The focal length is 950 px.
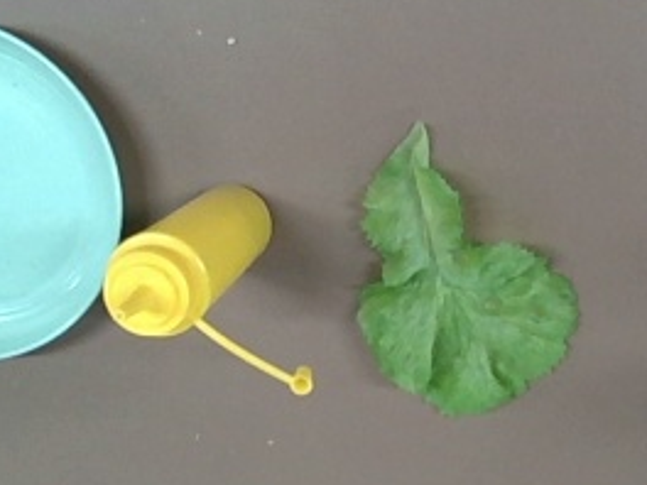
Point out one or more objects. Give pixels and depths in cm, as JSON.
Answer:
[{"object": "lettuce", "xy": [459, 297], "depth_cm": 53.9}]

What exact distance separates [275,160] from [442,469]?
8.38 inches

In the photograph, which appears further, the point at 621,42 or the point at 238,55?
the point at 238,55

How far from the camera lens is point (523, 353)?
1.791 ft

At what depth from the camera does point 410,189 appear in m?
0.53

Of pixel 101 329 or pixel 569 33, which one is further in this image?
pixel 101 329

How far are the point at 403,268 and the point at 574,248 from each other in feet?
0.33

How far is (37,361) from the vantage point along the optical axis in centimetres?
60.0

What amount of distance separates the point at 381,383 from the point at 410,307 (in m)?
0.06

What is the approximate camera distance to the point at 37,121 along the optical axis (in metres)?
0.56

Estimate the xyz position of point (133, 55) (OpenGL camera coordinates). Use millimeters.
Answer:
(-105, 105, -545)

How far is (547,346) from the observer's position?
1.780 feet

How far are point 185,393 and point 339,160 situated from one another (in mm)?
174

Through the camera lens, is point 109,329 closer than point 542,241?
No

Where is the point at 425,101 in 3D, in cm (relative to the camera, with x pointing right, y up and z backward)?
(5.7, 7.8, -52.6)

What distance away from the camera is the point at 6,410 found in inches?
24.08

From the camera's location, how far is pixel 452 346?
54.7 centimetres

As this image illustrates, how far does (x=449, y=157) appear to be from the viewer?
53.1cm
